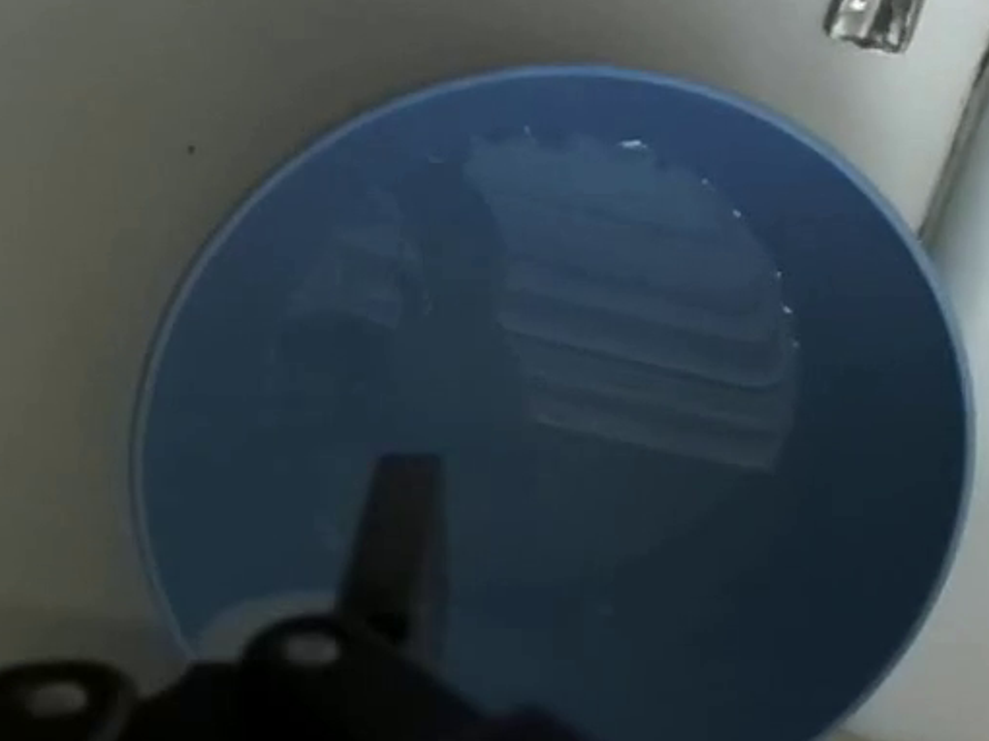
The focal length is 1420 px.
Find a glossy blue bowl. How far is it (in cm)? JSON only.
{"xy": [565, 282], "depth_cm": 33.3}
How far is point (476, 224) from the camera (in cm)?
32.7
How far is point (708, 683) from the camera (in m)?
0.332
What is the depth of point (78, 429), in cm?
33.6
